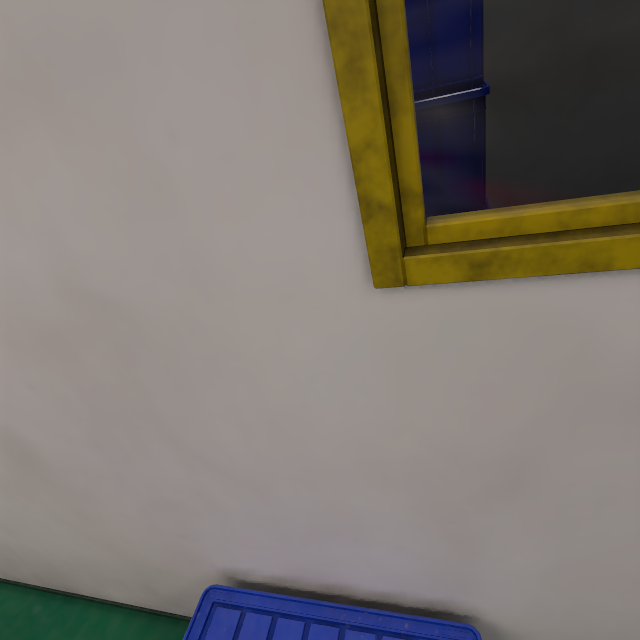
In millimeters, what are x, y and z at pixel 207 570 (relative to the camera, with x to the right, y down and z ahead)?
(-279, 621, 1048)

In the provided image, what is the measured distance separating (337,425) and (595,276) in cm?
37.8

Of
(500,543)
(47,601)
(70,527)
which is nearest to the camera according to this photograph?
(500,543)

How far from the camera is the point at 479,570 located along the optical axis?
29.73 inches

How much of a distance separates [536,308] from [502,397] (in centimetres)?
13.3

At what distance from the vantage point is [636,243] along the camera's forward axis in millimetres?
373

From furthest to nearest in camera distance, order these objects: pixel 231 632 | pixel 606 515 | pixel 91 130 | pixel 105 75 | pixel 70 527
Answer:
pixel 70 527 > pixel 231 632 > pixel 606 515 > pixel 91 130 > pixel 105 75

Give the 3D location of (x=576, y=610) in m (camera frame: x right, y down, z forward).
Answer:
(0.458, 0.518, 0.754)

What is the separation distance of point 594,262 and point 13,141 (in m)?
0.63

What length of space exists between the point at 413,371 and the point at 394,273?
14.7cm

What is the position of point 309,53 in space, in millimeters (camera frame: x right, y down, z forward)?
(-9, -227, 360)

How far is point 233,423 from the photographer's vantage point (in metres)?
0.68

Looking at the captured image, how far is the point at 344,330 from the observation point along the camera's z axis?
52.0cm

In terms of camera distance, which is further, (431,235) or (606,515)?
(606,515)

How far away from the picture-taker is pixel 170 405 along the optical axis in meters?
0.69

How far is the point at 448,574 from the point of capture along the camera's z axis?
0.79 meters

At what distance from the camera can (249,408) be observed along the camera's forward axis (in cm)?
65.0

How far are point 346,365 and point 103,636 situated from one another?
1.39 meters

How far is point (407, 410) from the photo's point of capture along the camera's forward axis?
0.57 m

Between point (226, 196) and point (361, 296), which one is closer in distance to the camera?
point (226, 196)

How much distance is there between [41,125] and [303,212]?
0.991ft

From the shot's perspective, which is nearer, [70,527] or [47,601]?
[70,527]

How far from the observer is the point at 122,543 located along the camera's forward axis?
3.543ft
